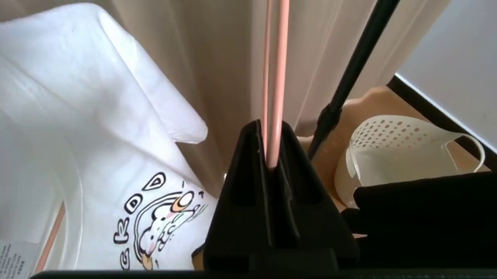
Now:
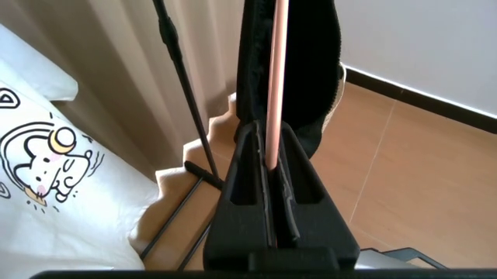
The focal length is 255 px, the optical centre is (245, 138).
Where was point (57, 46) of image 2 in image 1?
[196, 75]
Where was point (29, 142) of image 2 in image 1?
[157, 209]
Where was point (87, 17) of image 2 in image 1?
[239, 59]
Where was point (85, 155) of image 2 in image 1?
[193, 209]
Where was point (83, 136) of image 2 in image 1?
[199, 193]
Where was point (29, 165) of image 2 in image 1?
[150, 228]
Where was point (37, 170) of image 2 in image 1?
[154, 229]
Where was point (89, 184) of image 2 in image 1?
[185, 226]
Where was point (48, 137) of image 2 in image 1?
[173, 203]
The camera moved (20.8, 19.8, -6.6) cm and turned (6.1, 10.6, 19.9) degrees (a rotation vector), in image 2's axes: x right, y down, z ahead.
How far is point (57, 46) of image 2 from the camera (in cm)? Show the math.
Match in image 1: (196, 75)
Lens distortion: small
With the camera's turn undone = (196, 75) rotated by (-6.1, -10.6, -19.9) degrees = (132, 129)
Shift in y = 129 - 46 = 83 px
Pixels from centre = 129 - 138 = -9 px
Depth = (focal length · move down - pixels from centre · move ahead) / shift = (255 · 19.8 - (-9) · (-6.6)) / 83 = (5049 - 59.4) / 83 = 4989.6 / 83 = 60.1 cm
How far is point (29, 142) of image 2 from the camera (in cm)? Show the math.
Match in image 1: (157, 209)
Lens distortion: small
With the camera's turn undone = (157, 209) rotated by (-6.1, -10.6, -19.9) degrees = (135, 284)
Shift in y = 284 - 142 = 142 px
Pixels from centre = 284 - 138 = 146 px
Depth = (focal length · move down - pixels from centre · move ahead) / shift = (255 · 19.8 - 146 · (-6.6)) / 142 = (5049 - (-963.6)) / 142 = 6012.6 / 142 = 42.3 cm
